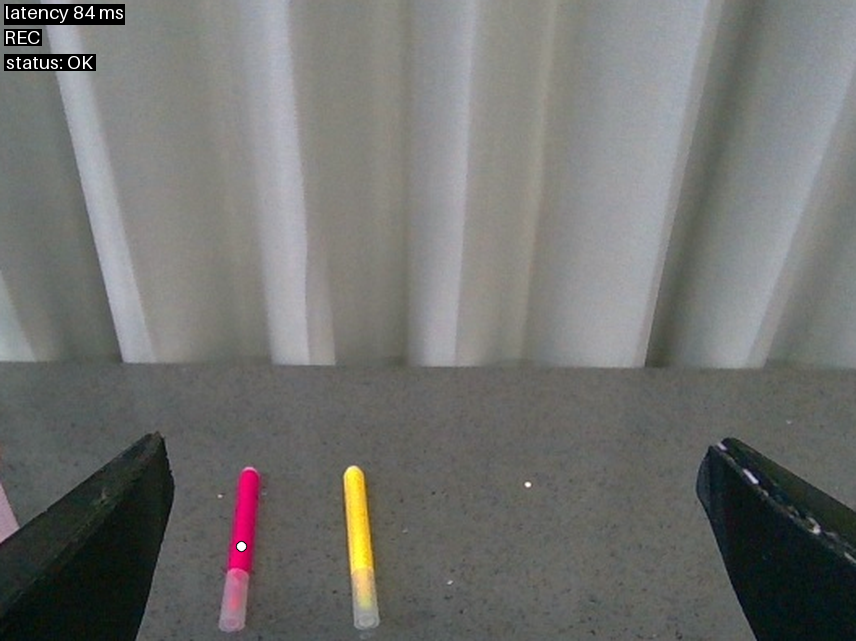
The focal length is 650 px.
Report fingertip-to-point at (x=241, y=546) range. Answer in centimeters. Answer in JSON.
{"value_cm": 37}
